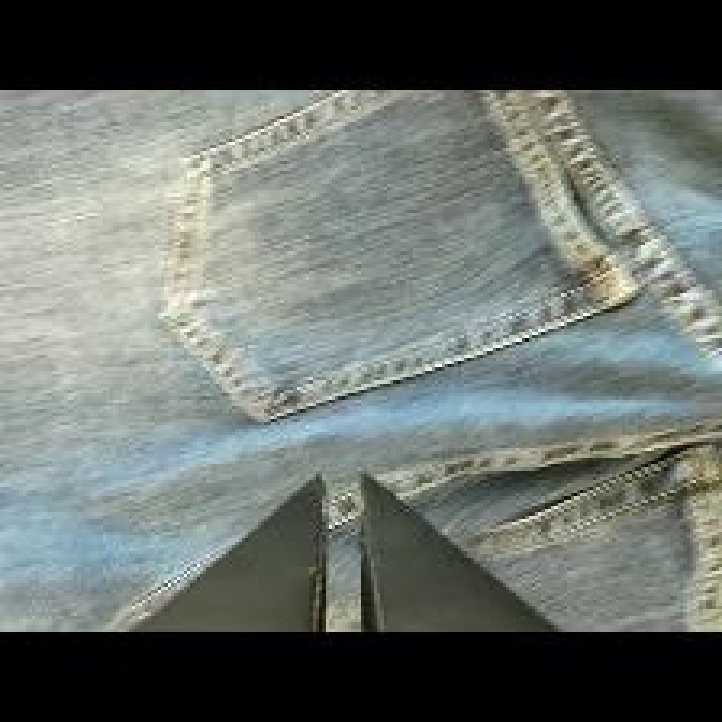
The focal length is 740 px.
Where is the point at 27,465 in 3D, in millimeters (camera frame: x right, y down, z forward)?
(-126, 29, 324)

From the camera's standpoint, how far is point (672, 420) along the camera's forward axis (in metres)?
0.258

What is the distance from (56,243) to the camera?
31.4cm

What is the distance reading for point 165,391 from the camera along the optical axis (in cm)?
30.7

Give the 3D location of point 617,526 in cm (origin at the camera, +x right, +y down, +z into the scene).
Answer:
(10.6, 4.5, 26.0)

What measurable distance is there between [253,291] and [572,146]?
130 millimetres

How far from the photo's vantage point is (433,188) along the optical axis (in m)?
0.278

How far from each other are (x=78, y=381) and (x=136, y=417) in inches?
1.13

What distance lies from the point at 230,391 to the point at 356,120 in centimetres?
11.7

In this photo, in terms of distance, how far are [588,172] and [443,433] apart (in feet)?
0.351

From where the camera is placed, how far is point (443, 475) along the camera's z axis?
27.5 cm

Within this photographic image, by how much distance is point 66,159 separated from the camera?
310 millimetres

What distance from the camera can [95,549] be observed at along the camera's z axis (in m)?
0.324

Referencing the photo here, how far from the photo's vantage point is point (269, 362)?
11.64 inches

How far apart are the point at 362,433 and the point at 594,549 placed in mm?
93

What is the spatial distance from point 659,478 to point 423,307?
10.2 cm

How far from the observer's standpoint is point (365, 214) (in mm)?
285

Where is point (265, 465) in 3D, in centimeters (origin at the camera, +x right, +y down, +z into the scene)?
(-2.0, 2.7, 30.3)
